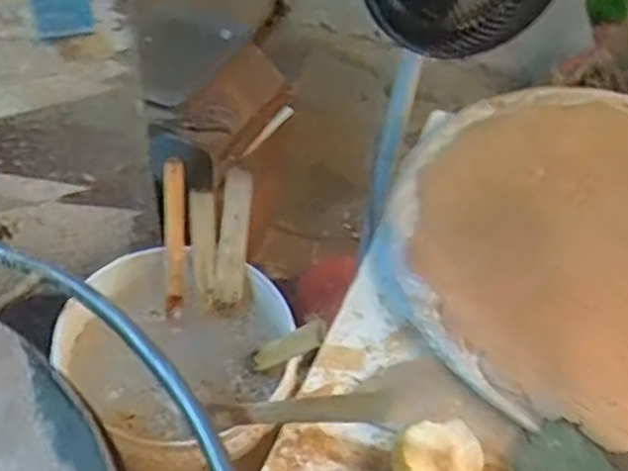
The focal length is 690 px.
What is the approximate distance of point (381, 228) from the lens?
93.7 cm

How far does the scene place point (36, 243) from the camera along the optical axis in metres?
0.979

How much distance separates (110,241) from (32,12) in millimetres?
355

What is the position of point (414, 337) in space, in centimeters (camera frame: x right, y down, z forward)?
(12.4, 12.6, 85.5)

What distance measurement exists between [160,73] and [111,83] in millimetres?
658

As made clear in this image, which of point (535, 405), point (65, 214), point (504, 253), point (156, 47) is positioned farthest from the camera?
point (156, 47)

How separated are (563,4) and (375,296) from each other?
6.297 ft

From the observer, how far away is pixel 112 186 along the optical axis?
3.242ft

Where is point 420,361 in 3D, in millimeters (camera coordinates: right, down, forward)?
(124, 147, 807)

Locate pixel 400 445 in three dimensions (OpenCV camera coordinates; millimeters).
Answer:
(87, 214, 705)

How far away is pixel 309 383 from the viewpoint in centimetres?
82.2

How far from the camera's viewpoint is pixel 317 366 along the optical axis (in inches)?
32.66

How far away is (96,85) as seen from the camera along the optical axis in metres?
0.884

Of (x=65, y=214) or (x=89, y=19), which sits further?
(x=65, y=214)

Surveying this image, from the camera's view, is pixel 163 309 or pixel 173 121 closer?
pixel 163 309

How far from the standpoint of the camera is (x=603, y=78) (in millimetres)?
2127

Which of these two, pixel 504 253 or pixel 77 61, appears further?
pixel 504 253

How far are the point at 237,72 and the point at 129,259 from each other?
2.190ft

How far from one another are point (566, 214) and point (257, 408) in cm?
57.6

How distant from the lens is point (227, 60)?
142.8 cm

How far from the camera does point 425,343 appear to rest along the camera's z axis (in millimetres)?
841

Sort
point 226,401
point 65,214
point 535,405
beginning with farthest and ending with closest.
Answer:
1. point 65,214
2. point 226,401
3. point 535,405

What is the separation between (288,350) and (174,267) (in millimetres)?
196
